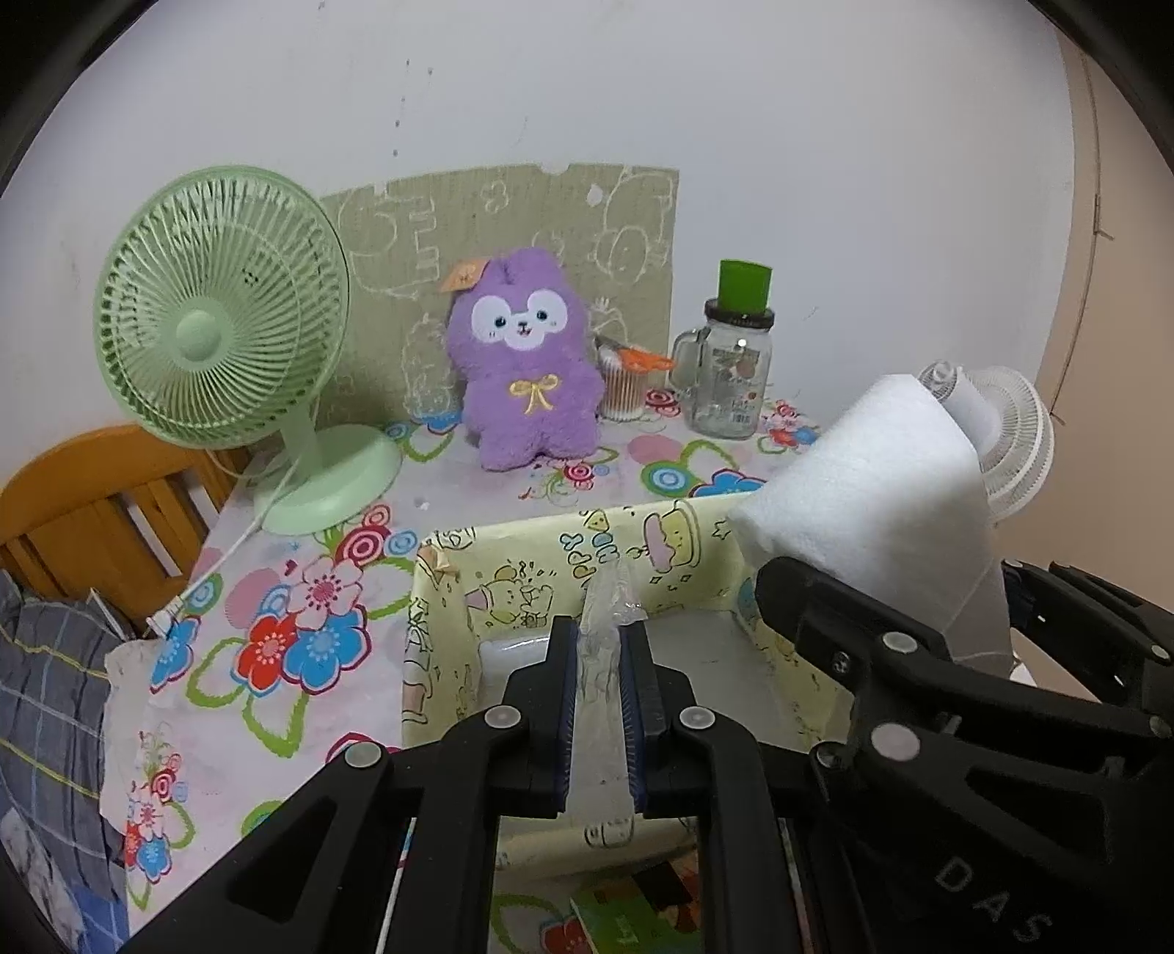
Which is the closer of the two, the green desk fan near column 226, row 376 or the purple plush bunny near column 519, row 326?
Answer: green desk fan
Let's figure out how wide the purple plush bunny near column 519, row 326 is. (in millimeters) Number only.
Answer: 119
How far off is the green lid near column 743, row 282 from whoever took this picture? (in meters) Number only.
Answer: 0.372
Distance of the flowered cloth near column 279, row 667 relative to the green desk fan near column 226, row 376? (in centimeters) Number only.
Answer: 20.6
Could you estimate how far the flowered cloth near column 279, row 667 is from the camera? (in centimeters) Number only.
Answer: 25.2
